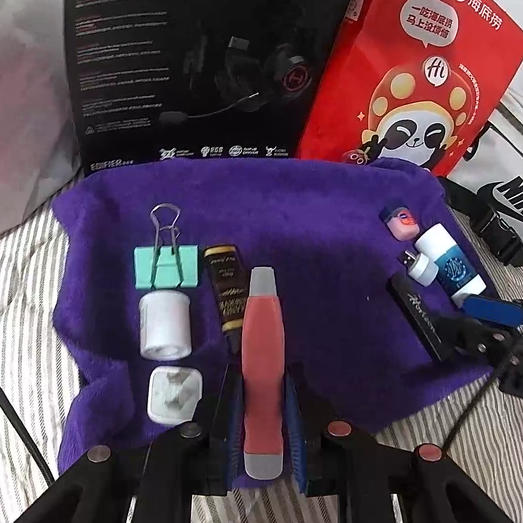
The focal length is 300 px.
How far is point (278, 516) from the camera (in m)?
0.140
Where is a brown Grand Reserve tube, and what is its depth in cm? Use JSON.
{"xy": [222, 259], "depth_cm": 19.9}
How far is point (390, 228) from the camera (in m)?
0.259
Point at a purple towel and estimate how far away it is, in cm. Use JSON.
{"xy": [306, 220], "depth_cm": 24.7}
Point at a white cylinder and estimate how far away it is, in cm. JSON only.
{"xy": [165, 323], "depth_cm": 15.2}
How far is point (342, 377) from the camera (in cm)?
18.6
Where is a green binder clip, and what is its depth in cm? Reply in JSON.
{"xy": [163, 266], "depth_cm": 18.4}
